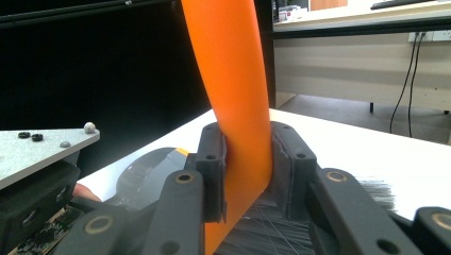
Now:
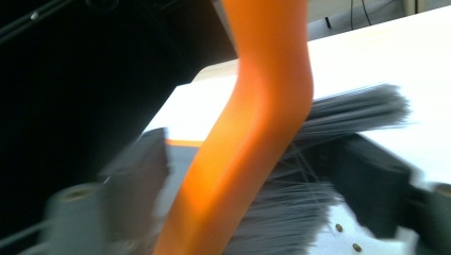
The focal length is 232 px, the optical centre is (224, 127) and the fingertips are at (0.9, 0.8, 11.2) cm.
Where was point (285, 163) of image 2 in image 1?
[255, 220]
